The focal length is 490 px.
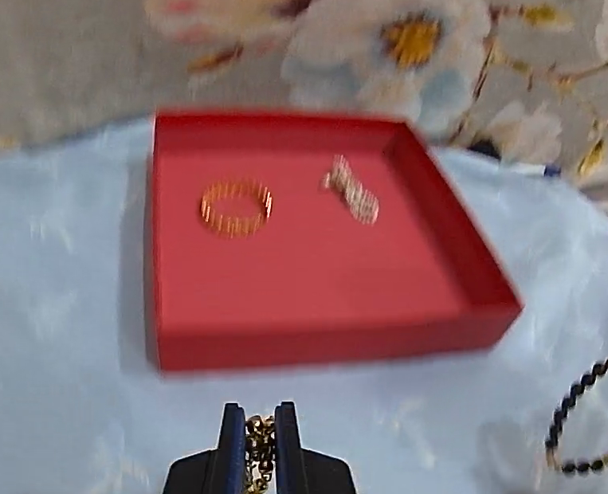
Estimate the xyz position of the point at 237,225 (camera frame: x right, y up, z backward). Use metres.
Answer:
(-0.053, 0.018, -0.384)

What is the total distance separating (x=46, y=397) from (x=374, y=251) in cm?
26.7

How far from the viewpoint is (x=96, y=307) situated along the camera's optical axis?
0.304 metres

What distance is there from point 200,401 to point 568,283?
371 millimetres

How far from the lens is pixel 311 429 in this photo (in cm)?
26.6

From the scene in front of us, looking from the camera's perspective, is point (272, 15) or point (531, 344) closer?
point (531, 344)

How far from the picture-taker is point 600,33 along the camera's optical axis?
1.531ft

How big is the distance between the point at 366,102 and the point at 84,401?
41.3cm

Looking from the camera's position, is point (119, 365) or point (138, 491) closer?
point (138, 491)

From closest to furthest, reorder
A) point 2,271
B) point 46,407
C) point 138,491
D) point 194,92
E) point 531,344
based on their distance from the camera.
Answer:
1. point 138,491
2. point 46,407
3. point 2,271
4. point 531,344
5. point 194,92

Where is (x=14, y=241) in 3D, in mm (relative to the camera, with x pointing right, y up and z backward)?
(-220, 8, -328)

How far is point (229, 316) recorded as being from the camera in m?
0.320

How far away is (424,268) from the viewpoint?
393 millimetres

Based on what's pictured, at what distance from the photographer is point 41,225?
0.347 m

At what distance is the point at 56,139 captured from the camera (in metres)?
0.459

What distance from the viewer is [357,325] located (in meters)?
0.276

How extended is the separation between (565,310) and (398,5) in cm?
32.8

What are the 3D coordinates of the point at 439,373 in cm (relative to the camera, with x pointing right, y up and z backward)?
(9.4, -8.5, -31.9)

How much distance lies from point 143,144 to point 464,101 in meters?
0.363

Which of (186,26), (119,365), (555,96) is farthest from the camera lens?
(555,96)

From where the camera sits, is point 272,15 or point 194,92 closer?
point 272,15

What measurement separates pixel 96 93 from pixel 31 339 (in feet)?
0.899

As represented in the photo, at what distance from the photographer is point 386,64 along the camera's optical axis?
1.584 feet
